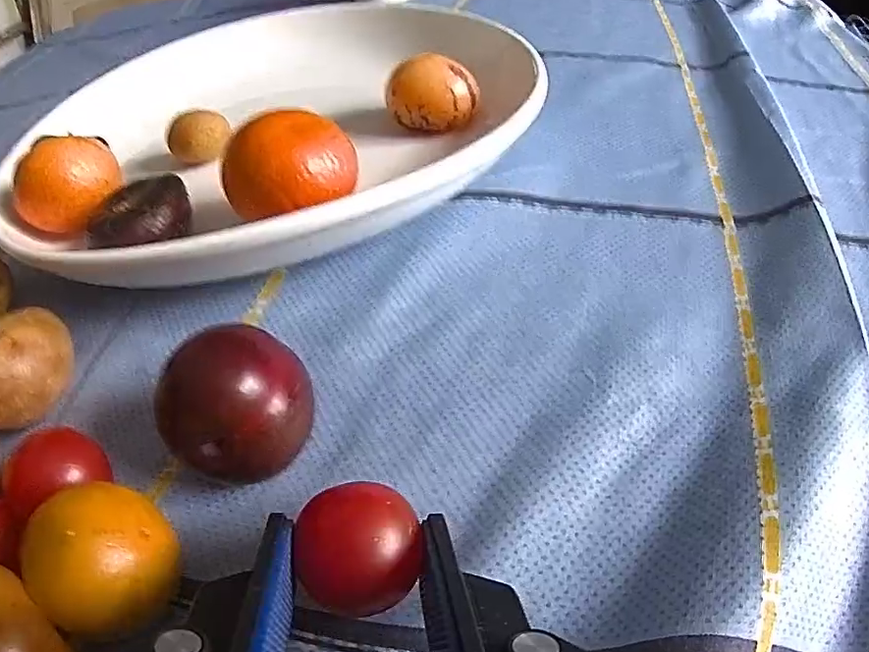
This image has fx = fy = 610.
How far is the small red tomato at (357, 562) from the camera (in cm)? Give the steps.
Physical size ~ 2.7 cm
Edges: (357, 482), (357, 616)
Size in the image = 616 - 482 = 134 px
Depth = focal length * physical size / size in the image = 610 * 2.7 / 134 = 12.3 cm
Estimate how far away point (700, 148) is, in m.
0.225
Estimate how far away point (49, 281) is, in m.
0.237
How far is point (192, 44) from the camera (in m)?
0.322
